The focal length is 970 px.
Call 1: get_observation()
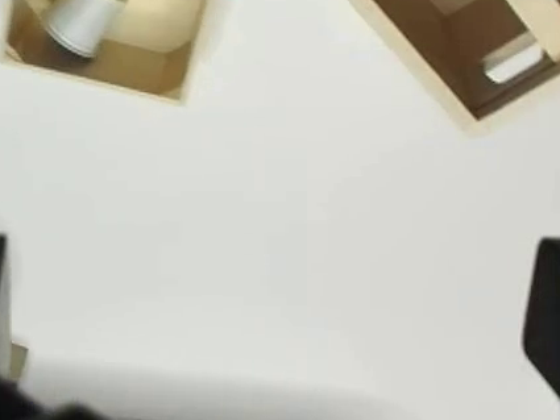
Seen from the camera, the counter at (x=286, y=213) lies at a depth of 77.8 centimetres.
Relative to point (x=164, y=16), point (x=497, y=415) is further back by 24.1 centimetres.
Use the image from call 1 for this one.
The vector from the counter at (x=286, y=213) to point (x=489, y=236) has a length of 15.4 centimetres.
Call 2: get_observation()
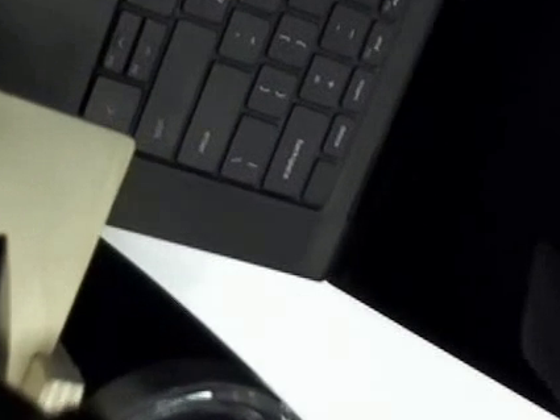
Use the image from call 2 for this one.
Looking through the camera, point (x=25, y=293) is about 18.5 centimetres away.
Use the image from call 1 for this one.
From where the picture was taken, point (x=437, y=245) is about 79.7 centimetres away.
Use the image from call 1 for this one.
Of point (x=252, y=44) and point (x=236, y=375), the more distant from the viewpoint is point (x=236, y=375).
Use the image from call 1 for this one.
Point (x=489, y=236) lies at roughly 79.1 centimetres from the camera.
